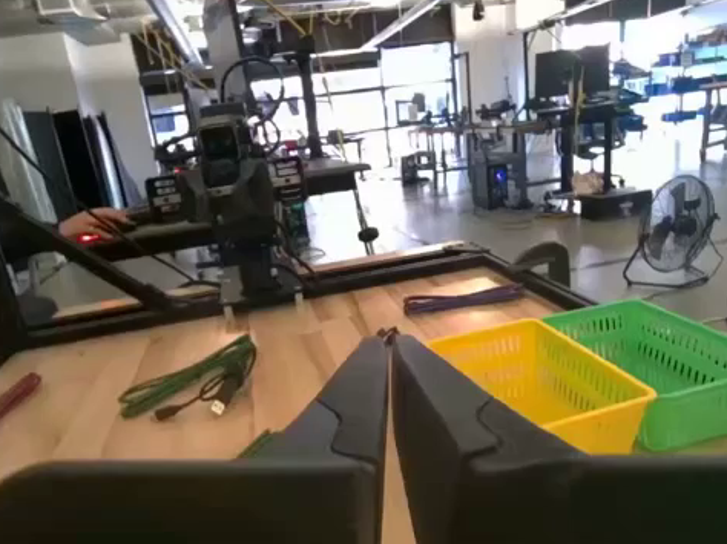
> To centre the yellow basket @ 566,389 in a zoomed-in view, which direction should the view window pan, right or left?
Options: right | left
right
> Suppose the yellow basket @ 566,389 gets nudged to the right in the picture; would it end up more centred?
Options: yes | no
no
